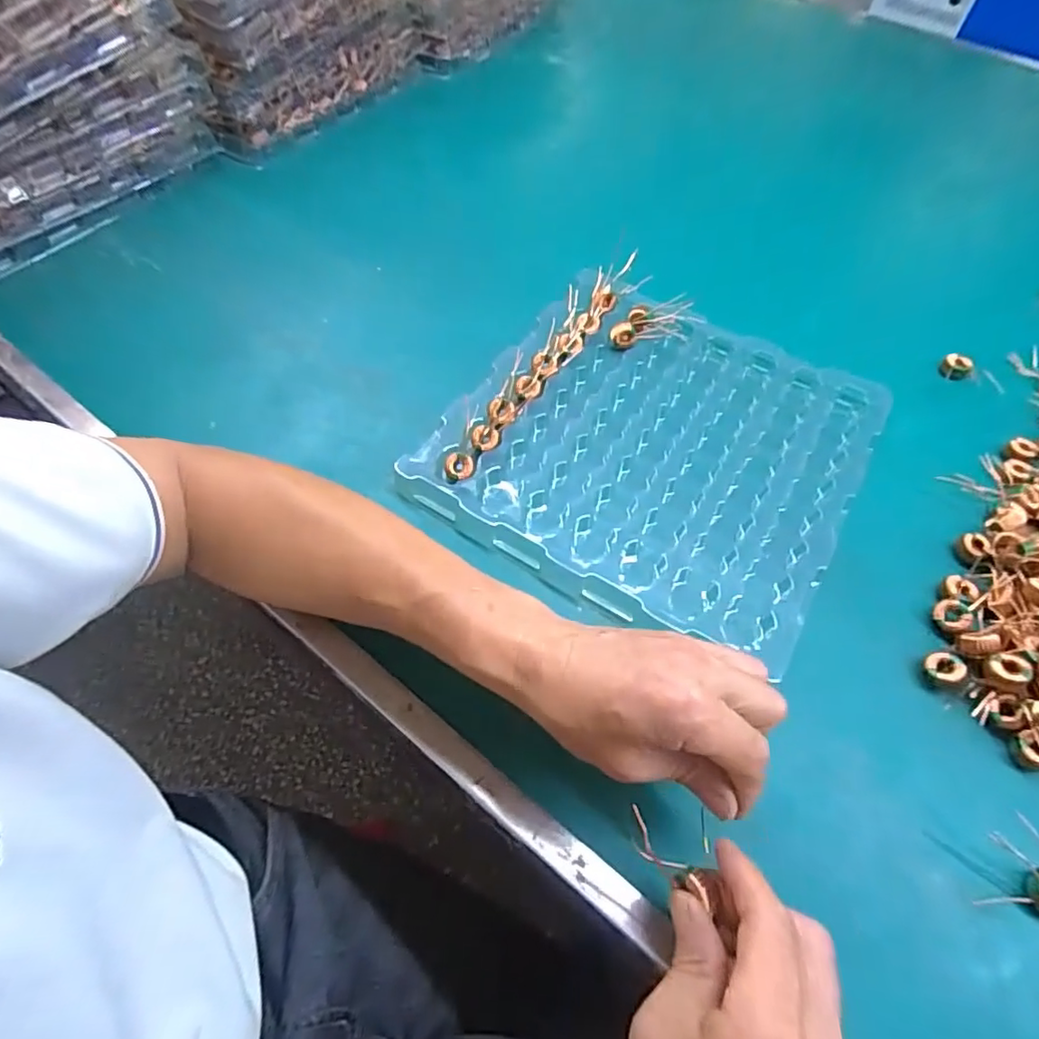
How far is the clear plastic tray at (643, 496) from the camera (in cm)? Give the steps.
Endpoints: (397, 461), (790, 664)
Physical size ~ 33.8 cm
Size in pixels = sqrt((790 - 397)**2 + (664 - 461)**2) = 442 px
Focal length ~ 590 px
Distance from the camera = focal length * physical size / size in pixels = 590 * 33.8 / 442 = 45.1 cm
